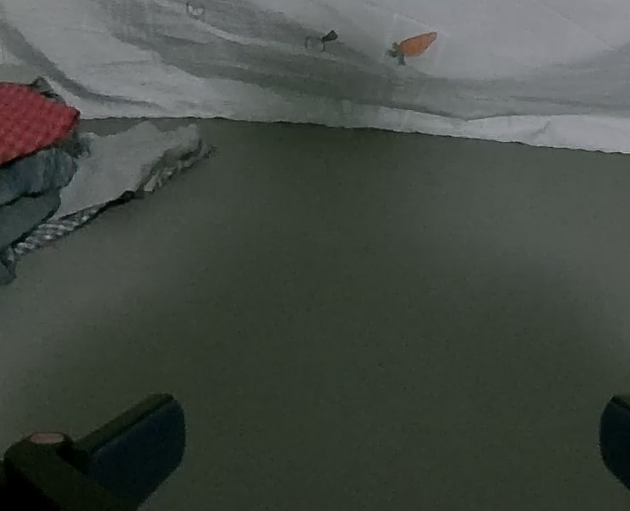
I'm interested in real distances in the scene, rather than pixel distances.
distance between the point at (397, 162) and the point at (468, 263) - 253 millimetres.
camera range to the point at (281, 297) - 607 millimetres.
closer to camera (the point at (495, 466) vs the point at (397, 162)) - The point at (495, 466).
